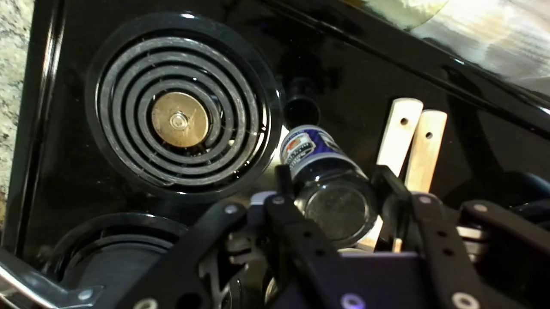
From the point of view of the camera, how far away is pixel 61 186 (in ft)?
1.088

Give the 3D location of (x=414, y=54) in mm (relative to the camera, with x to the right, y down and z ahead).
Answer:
(120, -88, 274)

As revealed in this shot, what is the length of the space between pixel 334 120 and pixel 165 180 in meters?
0.179

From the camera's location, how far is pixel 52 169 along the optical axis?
324 millimetres

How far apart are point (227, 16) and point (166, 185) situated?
0.173 m

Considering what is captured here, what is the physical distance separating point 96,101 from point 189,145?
9.4 cm

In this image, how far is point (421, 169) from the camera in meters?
0.310

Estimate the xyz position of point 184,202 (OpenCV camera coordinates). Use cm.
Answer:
(-9.9, 5.1, 33.9)

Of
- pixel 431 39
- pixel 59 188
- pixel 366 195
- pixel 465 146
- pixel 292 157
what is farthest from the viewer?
pixel 431 39

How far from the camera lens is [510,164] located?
31.5 cm

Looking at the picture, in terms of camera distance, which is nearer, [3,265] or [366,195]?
[366,195]

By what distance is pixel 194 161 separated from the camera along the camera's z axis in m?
0.307

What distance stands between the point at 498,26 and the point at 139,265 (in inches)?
17.39

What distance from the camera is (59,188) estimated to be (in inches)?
13.09

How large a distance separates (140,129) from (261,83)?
0.124 metres

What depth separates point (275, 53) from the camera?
0.280 meters

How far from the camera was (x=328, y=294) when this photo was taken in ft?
0.234

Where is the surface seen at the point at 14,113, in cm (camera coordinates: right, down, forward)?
(-29.9, -4.8, 35.9)

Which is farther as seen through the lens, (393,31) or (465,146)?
(465,146)

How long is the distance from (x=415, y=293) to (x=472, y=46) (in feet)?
1.167

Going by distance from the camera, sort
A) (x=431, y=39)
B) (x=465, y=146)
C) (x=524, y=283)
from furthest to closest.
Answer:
(x=431, y=39) > (x=465, y=146) > (x=524, y=283)

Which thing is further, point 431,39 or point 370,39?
point 431,39

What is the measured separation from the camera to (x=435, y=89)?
0.288m
